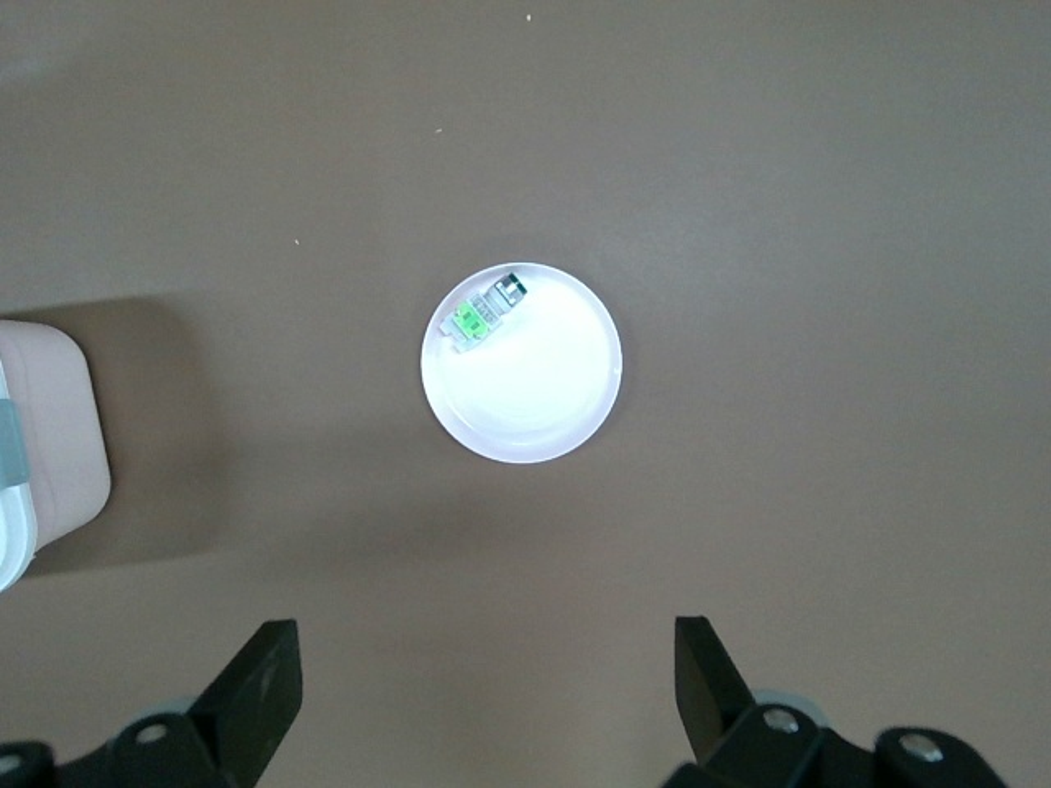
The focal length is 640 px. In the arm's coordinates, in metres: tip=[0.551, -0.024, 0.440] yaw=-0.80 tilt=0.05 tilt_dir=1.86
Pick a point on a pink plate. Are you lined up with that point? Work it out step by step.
Pink plate: pixel (534, 403)
Spot straight below the gripper: (533, 415)
Offset right in the image ≈ 0.002 m
Offset up in the image ≈ 0.012 m
Image right, in the arm's axes = (cos(yaw), sin(yaw)) = (cos(-0.80), sin(-0.80)) = (0.697, -0.717)
Image up, in the arm's axes = (-sin(yaw), cos(yaw)) = (0.717, 0.697)
Move = offset right × image right + offset up × image up = 0.002 × (0.697, -0.717) + 0.012 × (0.717, 0.697) = (0.010, 0.007) m
New position = tip + move = (0.551, -0.024) + (0.010, 0.007) = (0.561, -0.017) m
Distance to move = √(0.010² + 0.007²) = 0.012 m
Lined up (within 0.02 m)? 0.012 < 0.02, so yes
